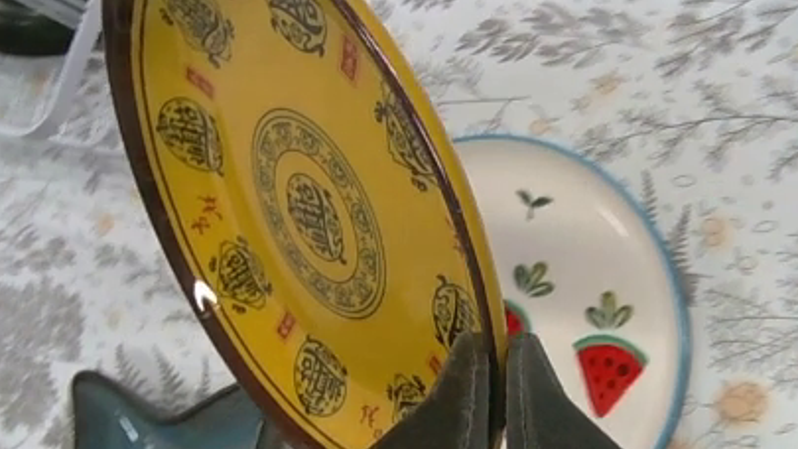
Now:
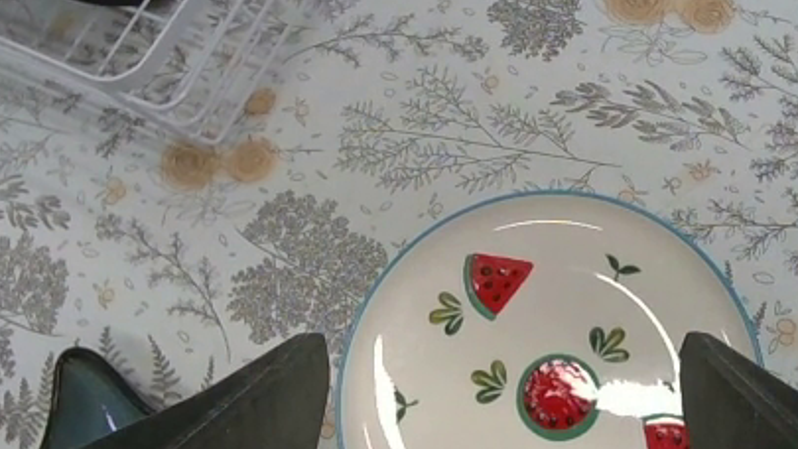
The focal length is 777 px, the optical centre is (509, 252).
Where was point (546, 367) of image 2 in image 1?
hidden
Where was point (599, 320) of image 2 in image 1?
[521, 257]
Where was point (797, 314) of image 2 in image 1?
[721, 211]
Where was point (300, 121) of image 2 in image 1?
hidden
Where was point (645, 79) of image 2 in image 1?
[541, 2]
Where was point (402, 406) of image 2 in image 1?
hidden
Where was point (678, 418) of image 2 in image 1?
[606, 338]
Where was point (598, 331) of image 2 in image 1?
[520, 269]
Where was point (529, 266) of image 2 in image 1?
hidden
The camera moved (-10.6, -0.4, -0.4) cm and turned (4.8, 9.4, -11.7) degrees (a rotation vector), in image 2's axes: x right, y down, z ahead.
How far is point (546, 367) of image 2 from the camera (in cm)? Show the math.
Same point in image 1: hidden, so can't triangulate
Estimated depth: about 38.2 cm
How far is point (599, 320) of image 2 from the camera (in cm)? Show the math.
Same point in image 1: (521, 257)
Lens distortion: small
Corrected for the turn = (521, 257) rotated by (-4.8, -9.4, 11.7) degrees = (385, 312)
Disparity in x = 385 - 599 = -214 px
Pixels from centre = 385 - 509 = -124 px
Depth = (focal length * move right - pixels from centre * move ahead) / disparity = (777 * (-10.6) - (-124) * (-0.4)) / (-214) = (-8236.2 - 49.6) / (-214) = -8285.8 / (-214) = 38.7 cm
